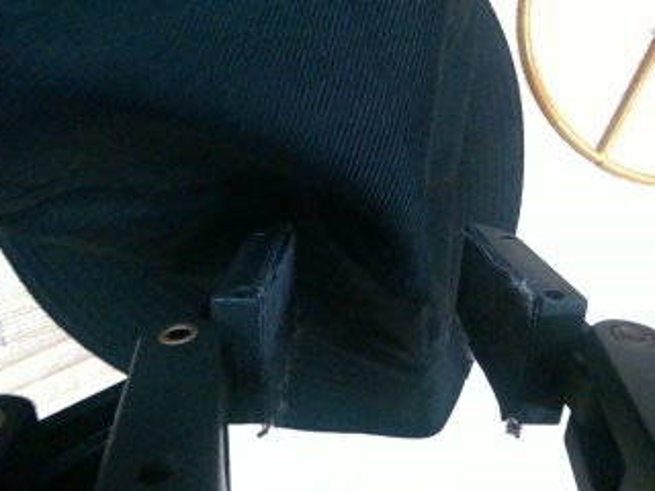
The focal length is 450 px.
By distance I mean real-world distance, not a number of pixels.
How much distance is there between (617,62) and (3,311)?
322 mm

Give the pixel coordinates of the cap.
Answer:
(211, 123)

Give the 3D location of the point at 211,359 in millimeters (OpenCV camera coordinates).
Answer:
(-17, 17, 67)

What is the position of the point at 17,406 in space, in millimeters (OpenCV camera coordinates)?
(-42, 22, 60)

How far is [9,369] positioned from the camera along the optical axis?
0.644 ft

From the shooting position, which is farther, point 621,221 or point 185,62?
point 621,221

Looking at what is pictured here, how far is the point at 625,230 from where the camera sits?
22.7 cm

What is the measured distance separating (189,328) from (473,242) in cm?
6.0

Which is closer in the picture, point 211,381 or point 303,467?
point 211,381

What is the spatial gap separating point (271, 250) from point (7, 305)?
0.169 meters

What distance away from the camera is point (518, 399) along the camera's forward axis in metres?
0.078

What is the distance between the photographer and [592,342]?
6.9cm

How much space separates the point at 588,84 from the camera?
0.226 meters

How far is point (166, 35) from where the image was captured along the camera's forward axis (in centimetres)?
9.5

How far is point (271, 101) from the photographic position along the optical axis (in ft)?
0.268

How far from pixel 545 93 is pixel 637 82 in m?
0.054

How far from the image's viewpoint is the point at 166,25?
9.1cm

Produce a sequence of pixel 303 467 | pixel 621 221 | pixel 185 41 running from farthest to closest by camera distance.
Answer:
1. pixel 621 221
2. pixel 303 467
3. pixel 185 41
